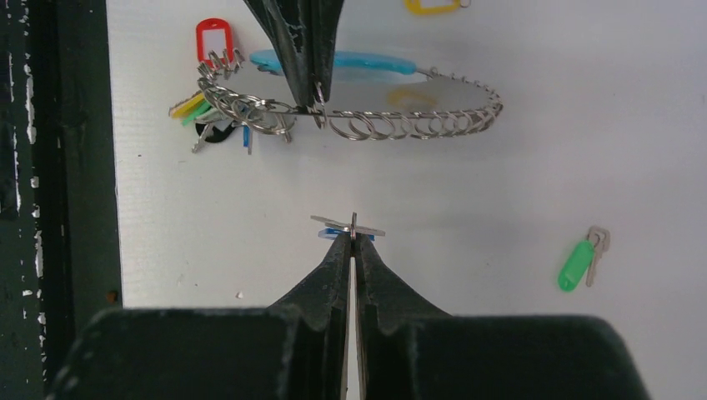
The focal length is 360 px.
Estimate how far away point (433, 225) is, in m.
0.277
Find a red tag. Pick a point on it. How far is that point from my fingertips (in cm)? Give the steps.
Where the fingertips would meet: pixel (352, 241), depth ≈ 14.9 cm
Red tag: pixel (214, 35), depth ≈ 24.2 cm
Forward = object depth − fingertip depth = 24.2 − 14.9 = 9.3 cm
Right of the fingertips ≈ -9.5 cm
Down from the fingertips ≈ -12.9 cm
Straight-line distance = √(forward² + right² + down²) = √(9.3² + (-9.5)² + (-12.9)²) = 18.5 cm
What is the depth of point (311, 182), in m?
0.255
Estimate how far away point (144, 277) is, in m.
0.226
